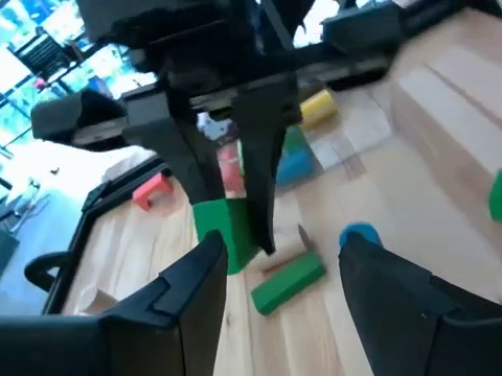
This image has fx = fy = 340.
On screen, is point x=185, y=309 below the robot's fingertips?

Yes.

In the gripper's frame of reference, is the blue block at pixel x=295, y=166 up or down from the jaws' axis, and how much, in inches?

Go 2.2in down.

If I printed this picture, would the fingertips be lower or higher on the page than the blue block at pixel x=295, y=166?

In the picture, the fingertips appear lower than the blue block at pixel x=295, y=166.

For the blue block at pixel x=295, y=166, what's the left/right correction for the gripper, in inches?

1.7in right, more or less.

